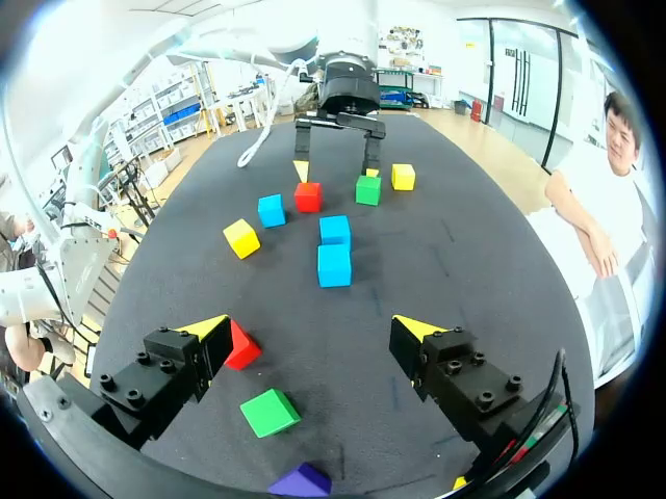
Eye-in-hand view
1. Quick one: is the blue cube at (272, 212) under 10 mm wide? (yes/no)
no
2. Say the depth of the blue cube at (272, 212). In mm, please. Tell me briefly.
Estimated at 272 mm.
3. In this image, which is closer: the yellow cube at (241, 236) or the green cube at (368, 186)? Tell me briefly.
the yellow cube
